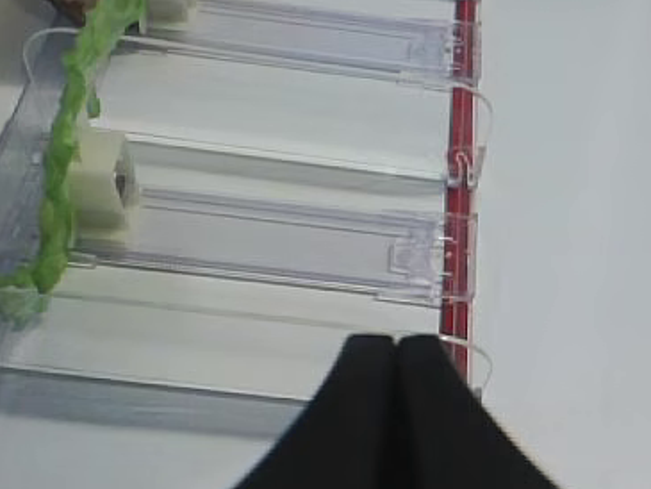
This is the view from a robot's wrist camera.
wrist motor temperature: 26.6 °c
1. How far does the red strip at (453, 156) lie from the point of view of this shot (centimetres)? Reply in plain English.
From the viewpoint of this photo, the red strip at (453, 156) is 36.8cm away.
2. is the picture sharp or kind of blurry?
it's a bit soft and blurry, without much fine detail.
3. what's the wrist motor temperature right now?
26.6 °c
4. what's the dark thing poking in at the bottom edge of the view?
it looks like the black fingers of the gripper.
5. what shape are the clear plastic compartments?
long rectangles
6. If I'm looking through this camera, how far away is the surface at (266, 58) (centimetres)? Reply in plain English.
The surface at (266, 58) sits 39.5cm from the camera.
